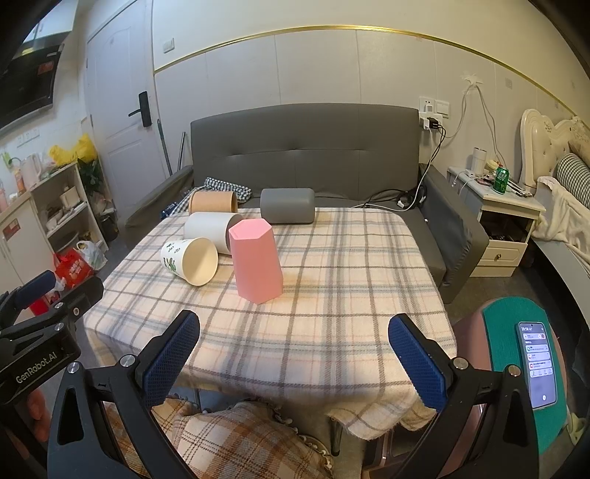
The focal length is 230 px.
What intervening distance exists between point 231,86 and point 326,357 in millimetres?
1258

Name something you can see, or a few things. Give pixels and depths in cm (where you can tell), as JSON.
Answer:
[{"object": "plain white cup", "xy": [212, 230], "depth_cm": 34.6}, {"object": "grey cup", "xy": [288, 210], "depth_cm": 42.6}, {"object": "phone", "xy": [537, 363]}, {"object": "bedside cabinet", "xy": [505, 228]}, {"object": "pink hexagonal cup", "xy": [256, 260], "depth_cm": 26.1}, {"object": "plaid-covered table", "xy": [332, 313], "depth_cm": 26.9}]

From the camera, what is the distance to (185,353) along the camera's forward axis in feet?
0.281

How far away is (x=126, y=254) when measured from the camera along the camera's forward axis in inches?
53.76

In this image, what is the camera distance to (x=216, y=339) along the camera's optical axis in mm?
244

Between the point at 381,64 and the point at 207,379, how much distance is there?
1.251 metres

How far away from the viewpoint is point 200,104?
1019mm

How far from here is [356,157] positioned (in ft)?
3.066

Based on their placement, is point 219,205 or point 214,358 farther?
point 219,205

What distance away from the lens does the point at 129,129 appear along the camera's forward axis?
1.149 m

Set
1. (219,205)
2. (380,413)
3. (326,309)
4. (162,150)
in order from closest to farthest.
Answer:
(380,413), (326,309), (219,205), (162,150)

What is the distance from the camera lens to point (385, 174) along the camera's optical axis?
93.7 centimetres

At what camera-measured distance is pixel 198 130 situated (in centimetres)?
102.2

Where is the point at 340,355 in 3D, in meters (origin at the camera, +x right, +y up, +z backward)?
(0.048, -0.115, -0.221)

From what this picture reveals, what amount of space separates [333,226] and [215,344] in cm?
30.4

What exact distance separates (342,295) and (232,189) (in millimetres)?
932

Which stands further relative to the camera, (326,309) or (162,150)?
(162,150)

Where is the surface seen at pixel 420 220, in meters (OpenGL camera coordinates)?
(0.516, 0.109, -0.830)
